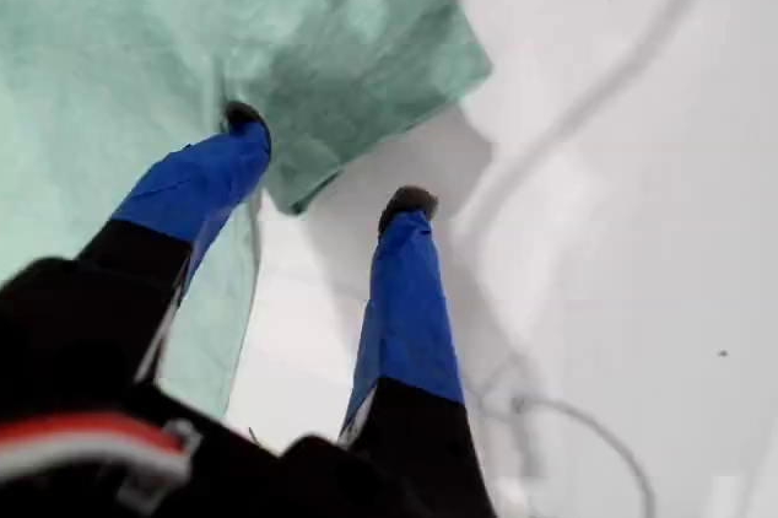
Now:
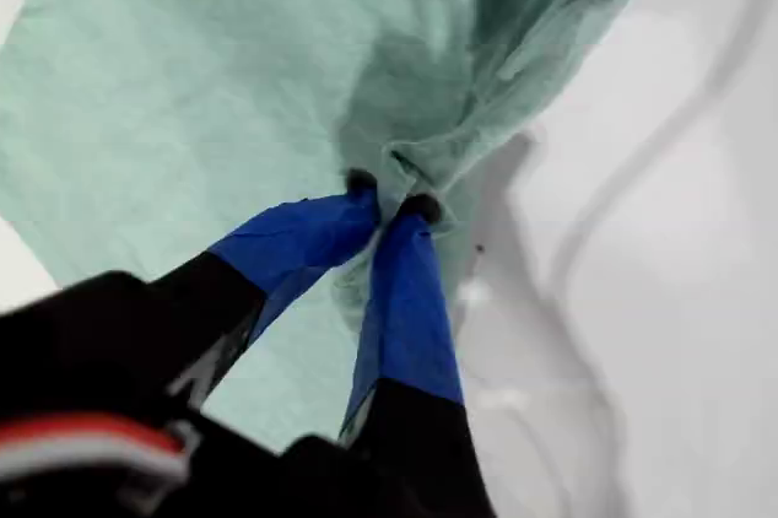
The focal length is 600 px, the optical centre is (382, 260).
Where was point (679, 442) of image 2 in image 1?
[481, 304]
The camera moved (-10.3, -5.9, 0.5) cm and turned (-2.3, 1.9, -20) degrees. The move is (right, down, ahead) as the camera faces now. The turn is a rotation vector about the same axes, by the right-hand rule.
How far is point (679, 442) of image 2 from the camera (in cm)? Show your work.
Match in image 1: (481, 304)
Lens distortion: small
Without the rotation = (481, 304) rotated by (2.3, -1.9, 20) degrees = (444, 308)
Disparity in x = 444 − 679 = -235 px
Pixels from centre = 444 − 382 = 62 px
Depth = (focal length × move right − pixels from centre × move ahead) ÷ disparity = (600 × (-10.3) − 62 × 0.5) ÷ (-235) = (-6180 − 31) ÷ (-235) = -6211 ÷ (-235) = 26.4 cm
